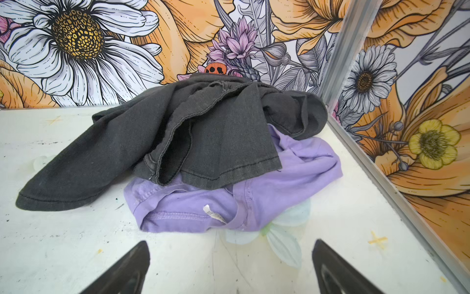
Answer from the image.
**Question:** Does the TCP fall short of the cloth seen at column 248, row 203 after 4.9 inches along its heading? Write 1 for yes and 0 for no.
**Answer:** 0

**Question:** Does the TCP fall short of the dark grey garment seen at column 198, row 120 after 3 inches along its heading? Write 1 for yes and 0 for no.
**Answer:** 1

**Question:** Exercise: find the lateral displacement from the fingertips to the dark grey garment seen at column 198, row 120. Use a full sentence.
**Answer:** Centering the tool tip on the dark grey garment seen at column 198, row 120 calls for a sideways translation of 4.3 centimeters to the left.

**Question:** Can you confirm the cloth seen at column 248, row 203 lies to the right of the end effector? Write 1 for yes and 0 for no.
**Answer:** 1

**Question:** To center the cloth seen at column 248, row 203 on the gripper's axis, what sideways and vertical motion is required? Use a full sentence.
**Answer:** The sideways and vertical offset from the gripper's axis to the cloth seen at column 248, row 203 is 2.4 centimeters to the right and 4.9 centimeters down.

